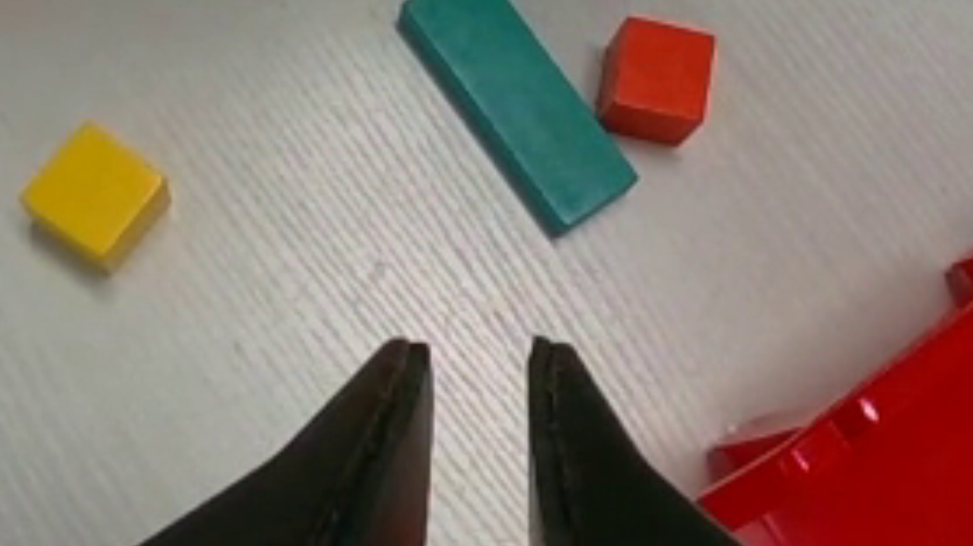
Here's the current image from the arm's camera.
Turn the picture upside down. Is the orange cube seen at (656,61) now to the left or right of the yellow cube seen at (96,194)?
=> left
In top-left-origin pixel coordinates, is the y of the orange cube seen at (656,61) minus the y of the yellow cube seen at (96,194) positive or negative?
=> negative
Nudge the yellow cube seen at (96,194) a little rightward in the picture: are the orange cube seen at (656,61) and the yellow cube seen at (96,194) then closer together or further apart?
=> closer together
